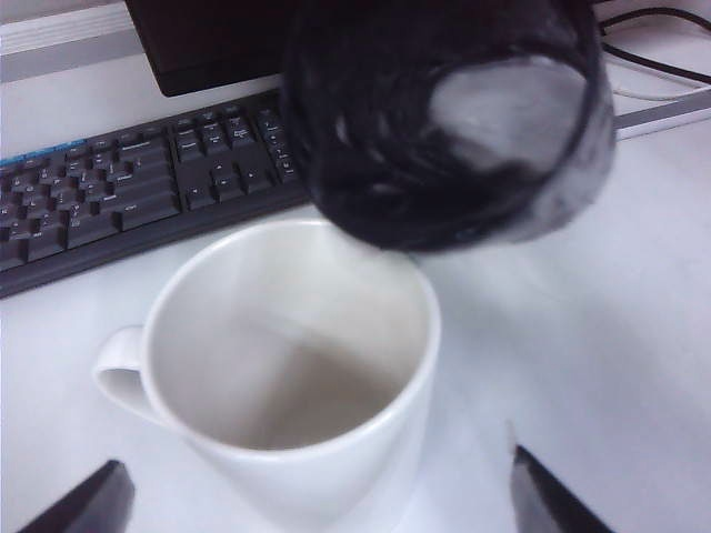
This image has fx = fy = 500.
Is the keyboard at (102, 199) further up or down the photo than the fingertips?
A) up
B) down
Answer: A
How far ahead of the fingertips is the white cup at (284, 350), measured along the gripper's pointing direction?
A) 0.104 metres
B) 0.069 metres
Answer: A
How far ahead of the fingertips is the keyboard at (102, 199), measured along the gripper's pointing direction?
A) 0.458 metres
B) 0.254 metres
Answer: B
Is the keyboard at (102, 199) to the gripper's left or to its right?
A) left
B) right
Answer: A
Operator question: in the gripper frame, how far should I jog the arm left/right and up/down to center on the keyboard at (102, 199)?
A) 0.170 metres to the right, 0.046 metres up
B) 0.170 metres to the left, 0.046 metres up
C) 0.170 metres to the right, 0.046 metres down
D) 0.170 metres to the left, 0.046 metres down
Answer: D
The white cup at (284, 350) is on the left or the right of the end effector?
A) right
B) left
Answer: B
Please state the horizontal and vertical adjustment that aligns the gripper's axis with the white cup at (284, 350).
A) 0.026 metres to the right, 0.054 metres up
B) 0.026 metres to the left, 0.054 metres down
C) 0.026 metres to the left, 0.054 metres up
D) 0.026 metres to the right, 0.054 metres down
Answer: B
